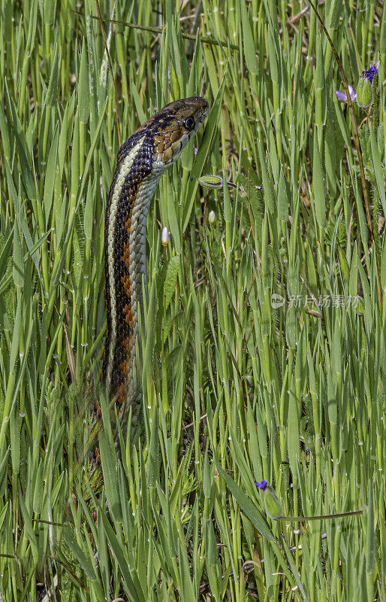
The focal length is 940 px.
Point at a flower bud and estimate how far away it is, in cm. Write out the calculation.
Position in the image: (366, 86)
Edge pixels: (361, 106), (375, 62)
Size in the image = sqrt((375 - 361)^2 + (106 - 62)^2) = 46 px
Physical size ≈ 1.9 cm
Distance = focal length * physical size / size in the image = 940 * 1.9 / 46 = 38.8 cm
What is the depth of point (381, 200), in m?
0.400
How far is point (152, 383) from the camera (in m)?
0.363
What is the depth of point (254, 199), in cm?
39.7
